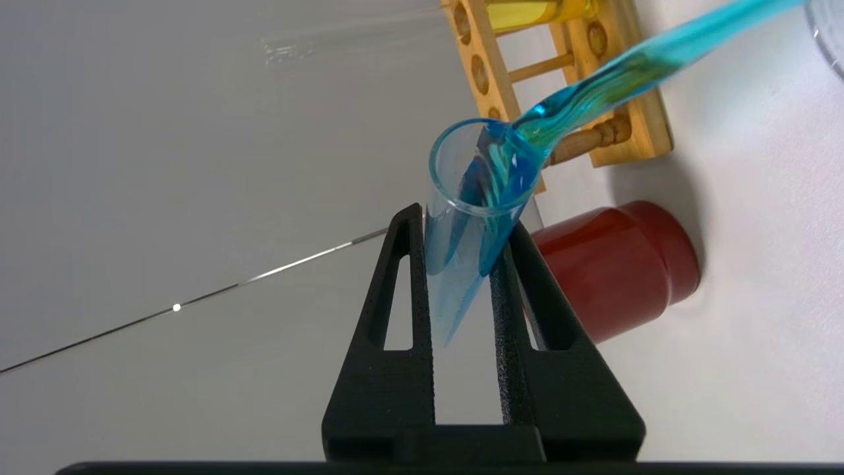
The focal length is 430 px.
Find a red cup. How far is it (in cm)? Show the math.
Location: (616, 251)
Edge pixels: (598, 209), (647, 320)
Apparent size = sqrt((647 - 598)^2 + (320 - 209)^2) = 121 px
Physical size ≈ 7.3 cm
Distance from the camera = focal length * physical size / apparent size = 430 * 7.3 / 121 = 25.9 cm
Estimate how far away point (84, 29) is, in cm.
37.7
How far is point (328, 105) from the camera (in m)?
0.420
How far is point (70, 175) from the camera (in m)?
0.387
